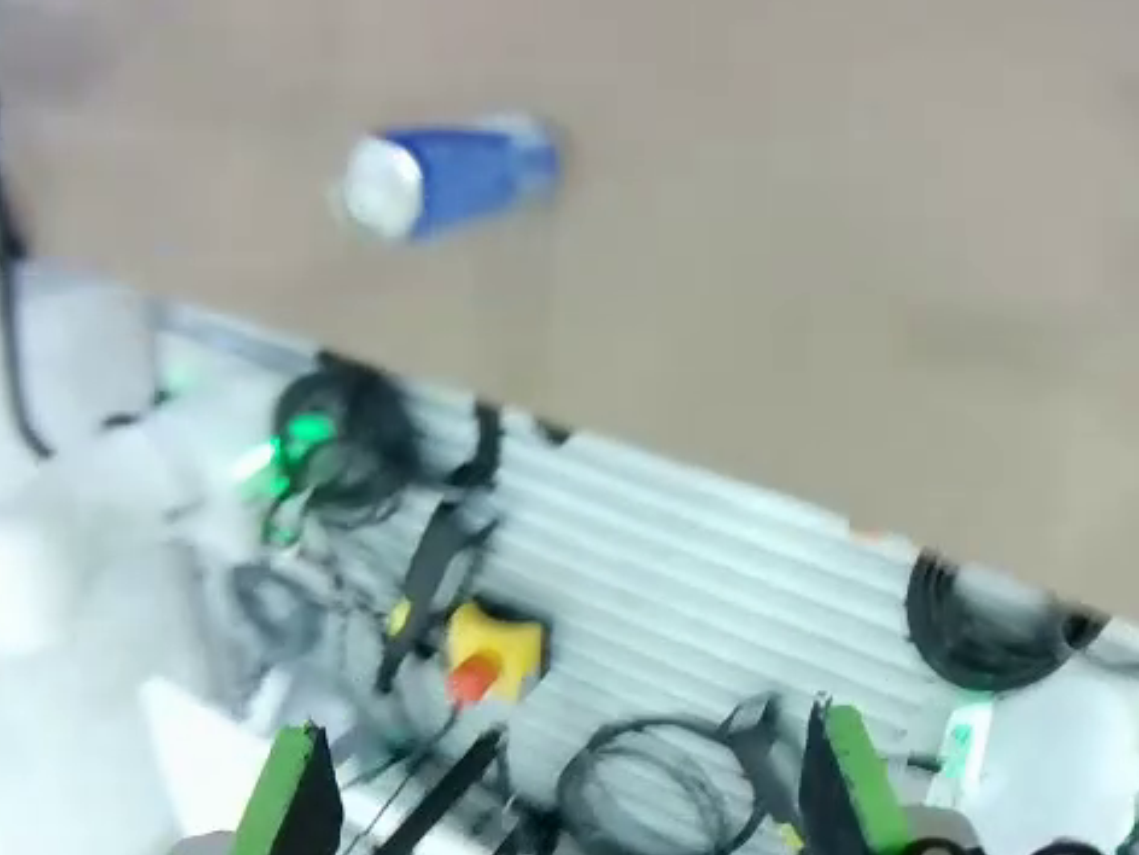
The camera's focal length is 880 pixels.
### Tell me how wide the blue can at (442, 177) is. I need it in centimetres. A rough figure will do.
Best guess: 5 centimetres.

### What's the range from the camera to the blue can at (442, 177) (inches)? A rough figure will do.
Approximately 14 inches.

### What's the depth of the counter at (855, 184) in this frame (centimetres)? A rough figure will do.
It's 40 centimetres away.

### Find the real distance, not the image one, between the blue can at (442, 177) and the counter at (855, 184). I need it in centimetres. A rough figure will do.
Roughly 20 centimetres in a straight line.

